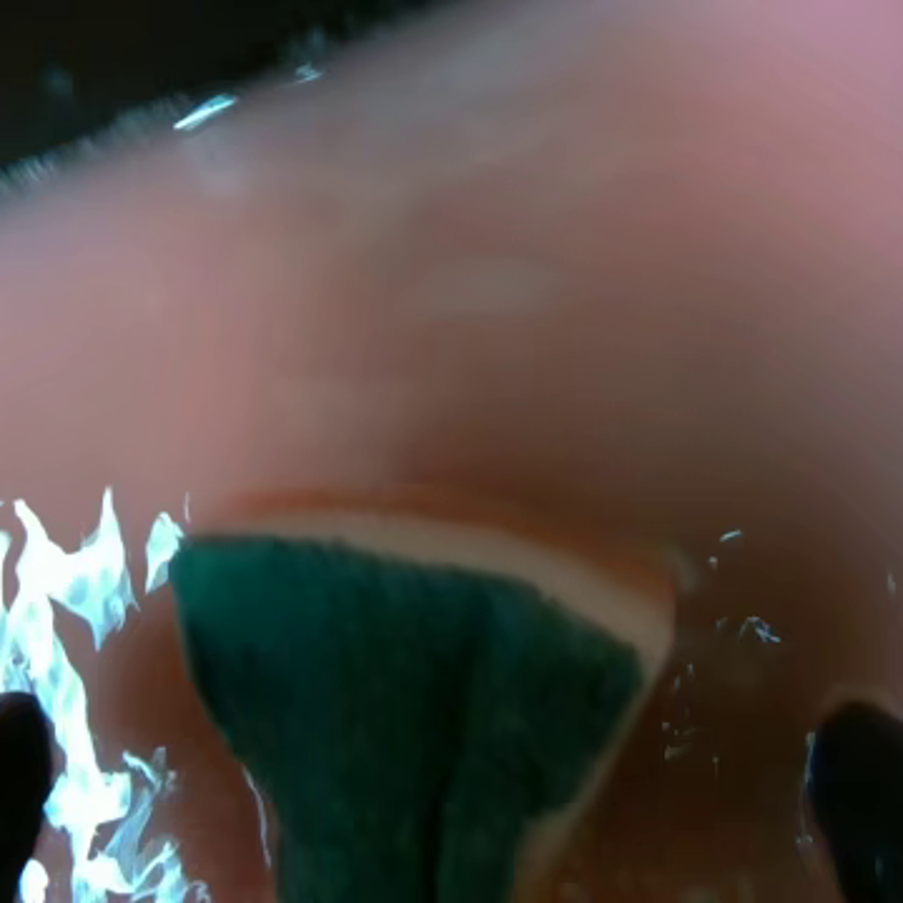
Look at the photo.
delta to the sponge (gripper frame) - Left 0.0 inches; up 0.7 inches; back 0.2 inches
